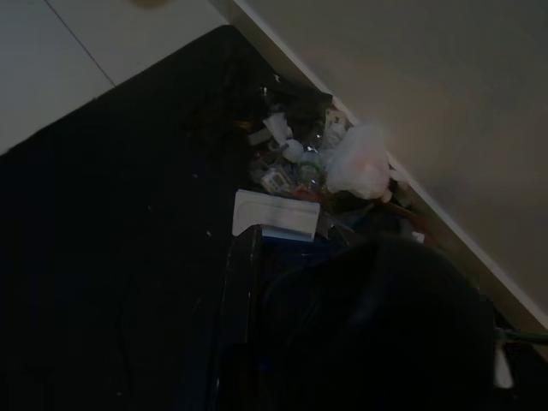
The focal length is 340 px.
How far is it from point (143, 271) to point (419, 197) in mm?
530

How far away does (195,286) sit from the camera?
645 millimetres

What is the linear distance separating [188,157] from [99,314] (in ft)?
1.11

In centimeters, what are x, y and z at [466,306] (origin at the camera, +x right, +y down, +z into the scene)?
(4.5, 2.3, 7.8)

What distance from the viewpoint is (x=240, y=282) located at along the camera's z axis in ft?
0.32

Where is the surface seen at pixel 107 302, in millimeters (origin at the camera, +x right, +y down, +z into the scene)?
(-304, 178, 626)

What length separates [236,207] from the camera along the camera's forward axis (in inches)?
25.81

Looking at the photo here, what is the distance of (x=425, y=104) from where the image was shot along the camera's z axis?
1.624ft

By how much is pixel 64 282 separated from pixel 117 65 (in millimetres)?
462

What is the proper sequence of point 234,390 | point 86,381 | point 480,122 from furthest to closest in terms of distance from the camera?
point 86,381 > point 480,122 > point 234,390

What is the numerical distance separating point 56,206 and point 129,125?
0.21 m

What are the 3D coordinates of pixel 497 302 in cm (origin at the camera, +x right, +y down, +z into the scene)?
(42.4, 18.4, 64.2)

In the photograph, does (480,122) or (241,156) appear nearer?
(480,122)

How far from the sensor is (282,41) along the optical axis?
67.5 centimetres

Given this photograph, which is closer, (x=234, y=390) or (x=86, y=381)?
(x=234, y=390)

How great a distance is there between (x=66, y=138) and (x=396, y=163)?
2.131 ft

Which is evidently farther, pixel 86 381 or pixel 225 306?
pixel 86 381

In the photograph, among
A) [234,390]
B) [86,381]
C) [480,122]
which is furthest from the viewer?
[86,381]

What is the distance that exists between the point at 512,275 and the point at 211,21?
0.80 metres

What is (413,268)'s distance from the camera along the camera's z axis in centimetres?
8.2

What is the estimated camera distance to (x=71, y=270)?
632 millimetres

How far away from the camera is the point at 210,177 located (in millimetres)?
684

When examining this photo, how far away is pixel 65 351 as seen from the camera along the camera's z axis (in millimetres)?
602
